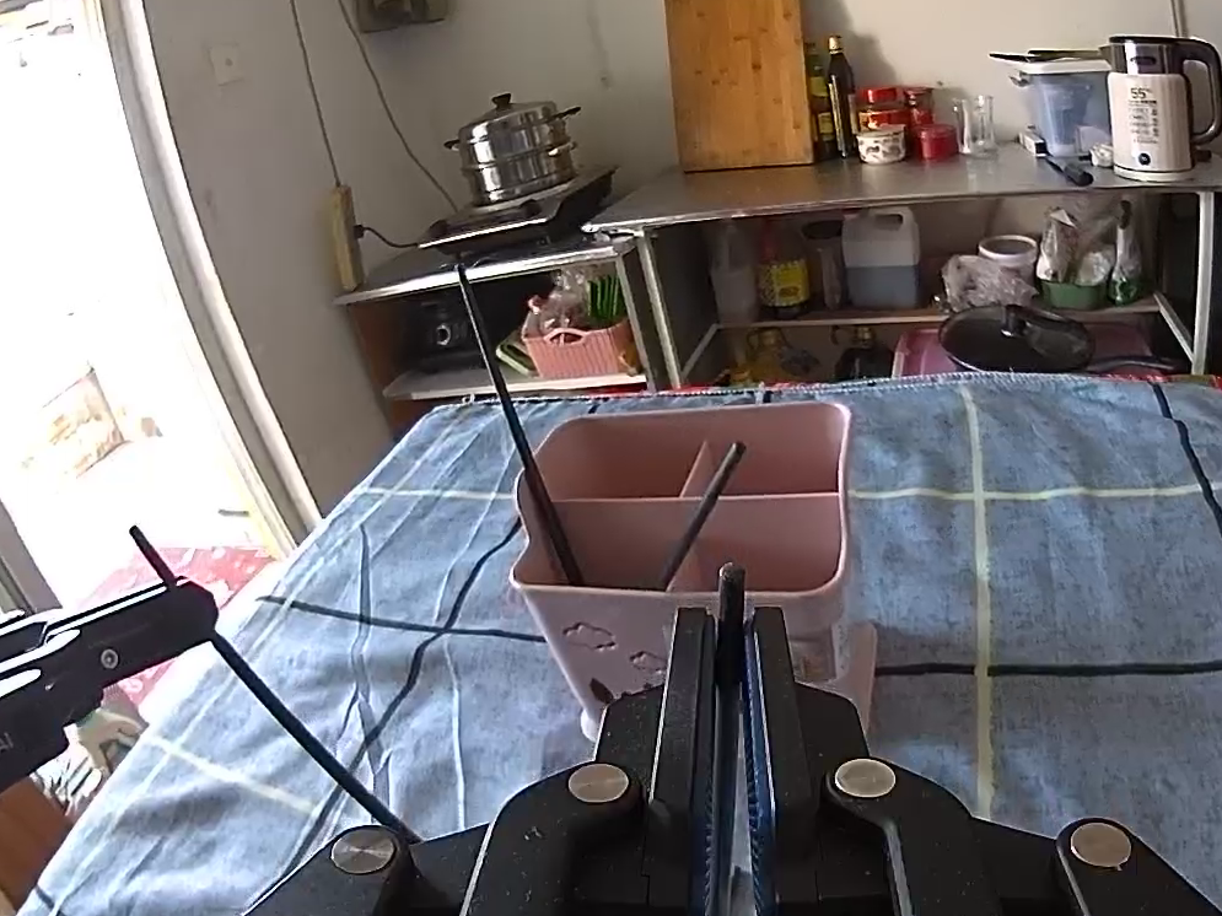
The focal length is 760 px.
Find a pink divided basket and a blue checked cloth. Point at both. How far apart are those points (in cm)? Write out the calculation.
Pink divided basket: at (625, 479), depth ≈ 38.5 cm
Blue checked cloth: at (1109, 591), depth ≈ 38.0 cm
Gap across the image ≈ 27.5 cm
Depth gap = 38.5 − 38.0 = 0.5 cm
Distance = √(gap across the image² + depth gap²) = √(27.5² + 0.5²) = 27.5 cm
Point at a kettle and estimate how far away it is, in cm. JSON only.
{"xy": [1157, 141], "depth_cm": 100.1}
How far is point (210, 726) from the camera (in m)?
0.409
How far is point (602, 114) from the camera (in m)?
1.691
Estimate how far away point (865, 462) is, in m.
0.544
